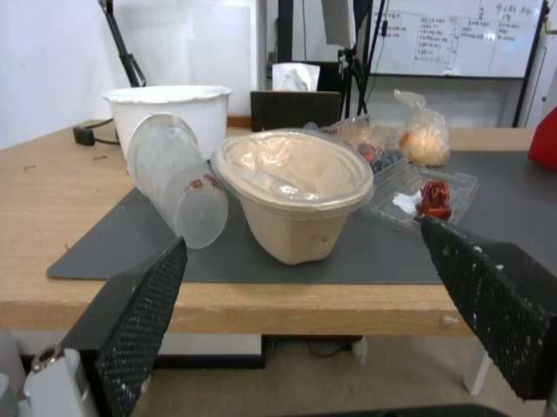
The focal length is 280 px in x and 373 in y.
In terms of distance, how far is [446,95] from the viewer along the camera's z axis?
2619 mm

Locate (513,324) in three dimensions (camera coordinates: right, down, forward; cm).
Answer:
(6.1, 2.2, 7.3)

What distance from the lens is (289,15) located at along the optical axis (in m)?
0.891

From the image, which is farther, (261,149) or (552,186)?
(552,186)

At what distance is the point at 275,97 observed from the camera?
71.4 centimetres

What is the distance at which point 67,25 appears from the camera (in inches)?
29.63

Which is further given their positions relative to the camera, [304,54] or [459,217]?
[304,54]

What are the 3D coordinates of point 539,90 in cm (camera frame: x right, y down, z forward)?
(227.1, -78.7, 242.4)

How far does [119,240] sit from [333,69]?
2453 mm

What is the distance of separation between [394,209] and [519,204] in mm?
180

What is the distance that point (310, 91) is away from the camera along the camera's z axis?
0.711 meters

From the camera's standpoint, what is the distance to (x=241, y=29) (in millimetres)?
747

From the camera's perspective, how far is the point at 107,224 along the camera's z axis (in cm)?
34.6

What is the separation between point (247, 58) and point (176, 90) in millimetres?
242

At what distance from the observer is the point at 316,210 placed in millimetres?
226

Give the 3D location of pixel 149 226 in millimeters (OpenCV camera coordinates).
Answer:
(-156, 14, 341)

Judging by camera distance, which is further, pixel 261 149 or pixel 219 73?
pixel 219 73

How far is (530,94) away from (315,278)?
10.428 ft

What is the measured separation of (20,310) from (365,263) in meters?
0.329

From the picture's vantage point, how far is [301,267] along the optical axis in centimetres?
29.0

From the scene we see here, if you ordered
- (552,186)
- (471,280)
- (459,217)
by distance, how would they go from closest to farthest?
(471,280) < (459,217) < (552,186)

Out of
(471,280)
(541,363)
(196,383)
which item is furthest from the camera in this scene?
(196,383)

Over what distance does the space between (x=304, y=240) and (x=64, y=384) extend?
0.713 feet
